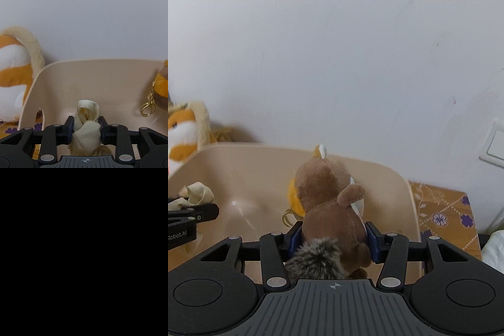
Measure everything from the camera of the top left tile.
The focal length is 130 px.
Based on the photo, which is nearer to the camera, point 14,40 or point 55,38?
point 14,40

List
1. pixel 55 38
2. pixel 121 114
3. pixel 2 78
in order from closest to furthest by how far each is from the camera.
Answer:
pixel 2 78, pixel 121 114, pixel 55 38

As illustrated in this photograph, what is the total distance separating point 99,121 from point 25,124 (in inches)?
3.09

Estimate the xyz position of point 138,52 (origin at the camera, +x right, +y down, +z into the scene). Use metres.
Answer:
(0.153, -0.091, 0.348)

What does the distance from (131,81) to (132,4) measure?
0.627 ft

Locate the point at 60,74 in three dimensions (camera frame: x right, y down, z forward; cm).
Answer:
(-3.8, -1.6, 21.6)

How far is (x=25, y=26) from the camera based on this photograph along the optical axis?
29.0 cm

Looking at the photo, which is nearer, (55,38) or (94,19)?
(94,19)

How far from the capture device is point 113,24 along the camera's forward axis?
29.8cm

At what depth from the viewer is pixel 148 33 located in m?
0.311

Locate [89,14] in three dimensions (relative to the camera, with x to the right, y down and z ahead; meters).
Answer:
(0.013, -0.163, 0.282)

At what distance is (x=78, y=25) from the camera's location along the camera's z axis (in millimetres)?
300

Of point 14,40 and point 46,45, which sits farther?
point 46,45

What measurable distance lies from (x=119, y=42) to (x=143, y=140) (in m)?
0.296

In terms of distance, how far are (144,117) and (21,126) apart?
24.0 centimetres

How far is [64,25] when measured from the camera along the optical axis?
29.7cm

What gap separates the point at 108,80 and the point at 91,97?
0.048 m

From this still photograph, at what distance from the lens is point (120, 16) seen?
28.5cm

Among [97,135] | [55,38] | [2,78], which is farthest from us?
[55,38]

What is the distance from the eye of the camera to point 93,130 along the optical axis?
0.108m

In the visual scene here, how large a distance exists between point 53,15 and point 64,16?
28 millimetres

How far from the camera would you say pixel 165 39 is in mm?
319

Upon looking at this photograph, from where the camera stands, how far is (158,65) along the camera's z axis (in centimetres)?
22.4
